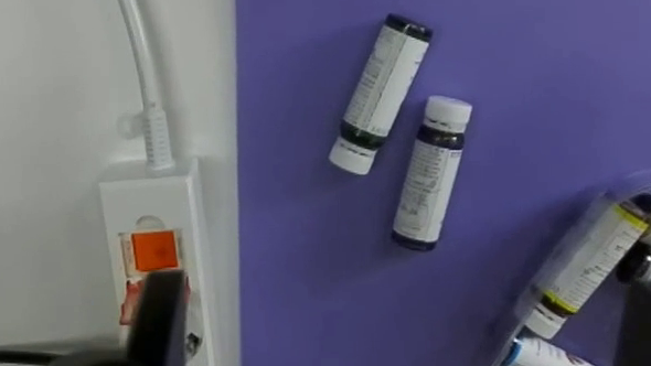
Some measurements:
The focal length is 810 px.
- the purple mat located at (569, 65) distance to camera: 42.5 cm
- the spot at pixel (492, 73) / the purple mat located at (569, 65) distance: 3.9 cm
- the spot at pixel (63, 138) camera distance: 41.9 cm
